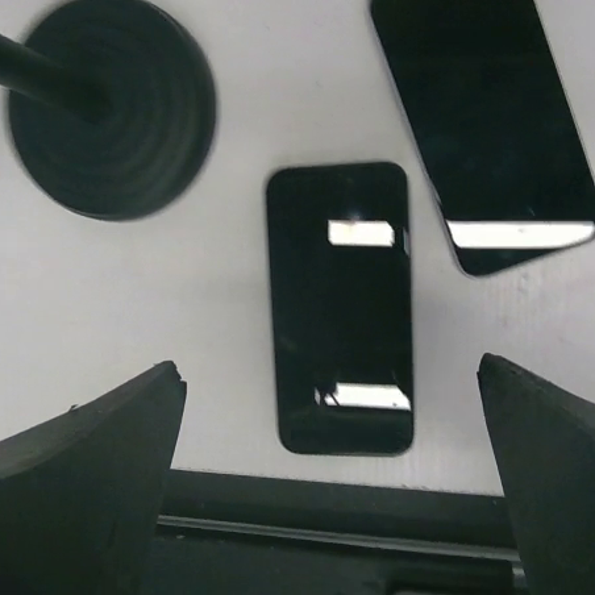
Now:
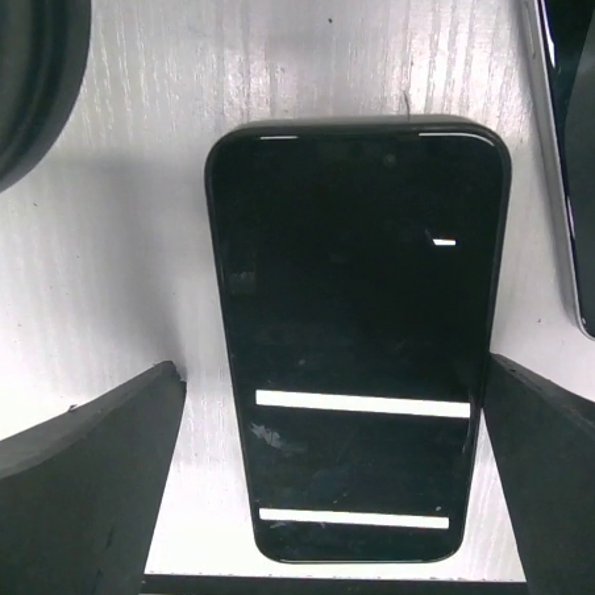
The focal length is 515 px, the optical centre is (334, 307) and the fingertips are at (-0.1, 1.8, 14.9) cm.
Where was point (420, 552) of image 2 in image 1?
[387, 443]
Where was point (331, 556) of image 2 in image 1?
[327, 447]
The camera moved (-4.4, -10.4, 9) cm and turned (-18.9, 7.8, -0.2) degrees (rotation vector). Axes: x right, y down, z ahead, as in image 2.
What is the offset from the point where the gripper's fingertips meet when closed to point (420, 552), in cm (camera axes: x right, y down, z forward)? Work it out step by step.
Match in image 1: (387, 443)
Lens distortion: small
Without the rotation = (387, 443) rotated by (18.9, -7.8, 0.2) degrees = (315, 270)
Shift in y = 270 - 552 = -282 px
Pixels from centre = 270 - 307 = -37 px
Depth = (focal length · move down - pixels from centre · move ahead) / shift = (515 · (-10.4) - (-37) · 9) / (-282) = (-5356 - (-333)) / (-282) = -5023 / (-282) = 17.8 cm
Right of the camera = (x - centre x) · depth / focal length = (420 - 334) · 17.8 / 515 = 3.0 cm
Down from the camera = (y - centre y) · depth / focal length = (552 - 307) · 17.8 / 515 = 8.5 cm
From the fingertips = (right, down, depth) - fingertips = (3.0, 8.5, 17.8) - (-0.1, 1.8, 14.9) = (3.1, 6.7, 2.9) cm
Between the fingers? no
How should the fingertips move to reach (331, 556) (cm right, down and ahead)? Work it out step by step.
Match in image 1: (327, 447)
Lens distortion: small
Without the rotation = (327, 447) rotated by (18.9, -7.8, 0.2) degrees = (257, 274)
Shift in y = 274 - 556 = -282 px
Pixels from centre = 274 - 307 = -33 px
Depth = (focal length · move down - pixels from centre · move ahead) / shift = (515 · (-10.4) - (-33) · 9) / (-282) = (-5356 - (-297)) / (-282) = -5059 / (-282) = 17.9 cm
Right of the camera = (x - centre x) · depth / focal length = (331 - 334) · 17.9 / 515 = -0.1 cm
Down from the camera = (y - centre y) · depth / focal length = (556 - 307) · 17.9 / 515 = 8.7 cm
From the fingertips = (right, down, depth) - fingertips = (-0.1, 8.7, 17.9) - (-0.1, 1.8, 14.9) = (0.0, 6.9, 3.0) cm
Between the fingers? no
